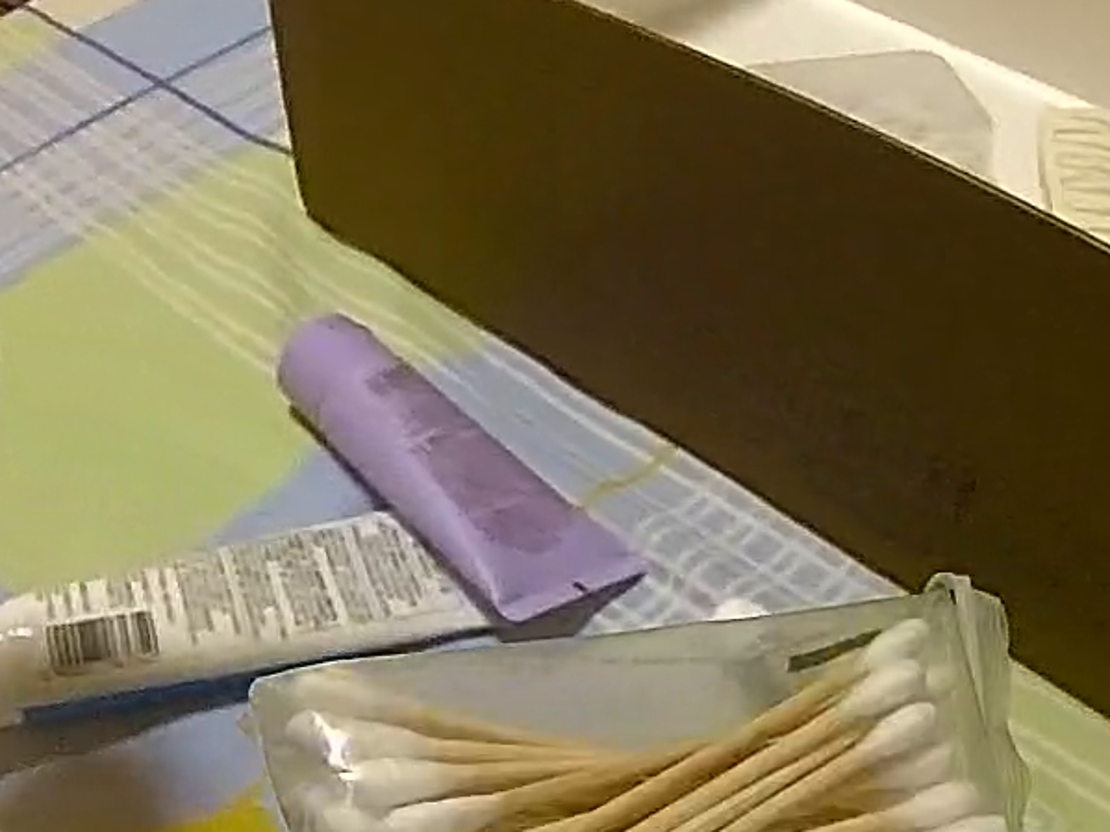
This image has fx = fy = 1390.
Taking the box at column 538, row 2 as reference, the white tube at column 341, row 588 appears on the left side in the photo.
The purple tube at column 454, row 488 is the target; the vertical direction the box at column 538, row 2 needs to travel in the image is down.
